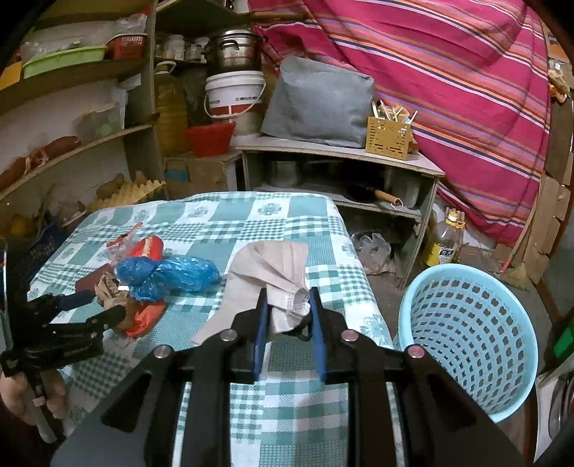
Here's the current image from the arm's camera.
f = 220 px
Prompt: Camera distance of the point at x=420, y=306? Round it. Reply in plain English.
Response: It's 29cm away.

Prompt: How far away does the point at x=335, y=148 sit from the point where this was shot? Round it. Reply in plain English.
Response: 74cm.

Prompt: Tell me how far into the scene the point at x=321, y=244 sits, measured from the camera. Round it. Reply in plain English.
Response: Its depth is about 35cm.

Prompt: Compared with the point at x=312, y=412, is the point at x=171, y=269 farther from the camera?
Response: Yes.

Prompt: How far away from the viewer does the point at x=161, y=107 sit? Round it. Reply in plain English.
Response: That's 74cm.

